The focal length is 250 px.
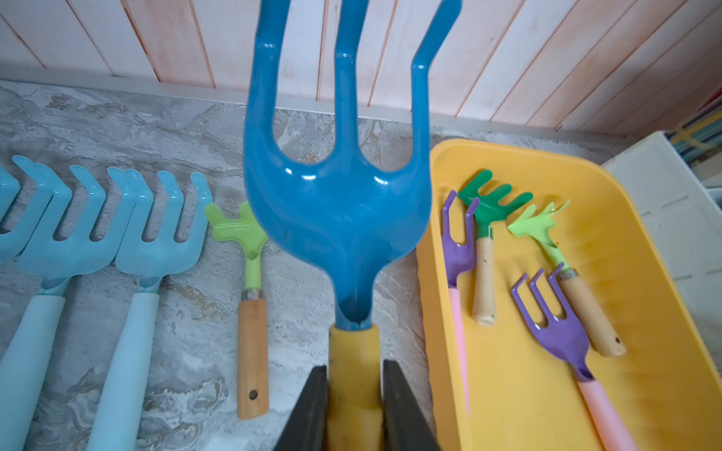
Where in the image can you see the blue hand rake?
(340, 218)

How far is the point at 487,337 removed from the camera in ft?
0.798

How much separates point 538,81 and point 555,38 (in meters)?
0.056

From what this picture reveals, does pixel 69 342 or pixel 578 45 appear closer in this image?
pixel 69 342

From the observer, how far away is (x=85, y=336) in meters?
0.195

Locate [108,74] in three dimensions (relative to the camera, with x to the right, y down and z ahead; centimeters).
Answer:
(-28.0, -16.5, 28.7)

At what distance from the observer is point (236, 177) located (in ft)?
0.887

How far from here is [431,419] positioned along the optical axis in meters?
0.217

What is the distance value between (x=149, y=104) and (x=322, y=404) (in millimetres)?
348

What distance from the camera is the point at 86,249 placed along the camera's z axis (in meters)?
0.211

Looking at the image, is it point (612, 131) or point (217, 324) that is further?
point (612, 131)

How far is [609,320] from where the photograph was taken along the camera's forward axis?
270 mm

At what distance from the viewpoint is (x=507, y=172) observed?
0.915ft

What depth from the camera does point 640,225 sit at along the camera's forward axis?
25.6 cm

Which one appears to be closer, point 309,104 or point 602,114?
point 309,104

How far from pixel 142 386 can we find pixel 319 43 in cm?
34.8

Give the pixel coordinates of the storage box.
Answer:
[439,168]

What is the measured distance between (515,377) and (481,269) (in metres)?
0.096

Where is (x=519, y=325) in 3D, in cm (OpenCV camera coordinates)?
(16.8, 9.2, 25.8)
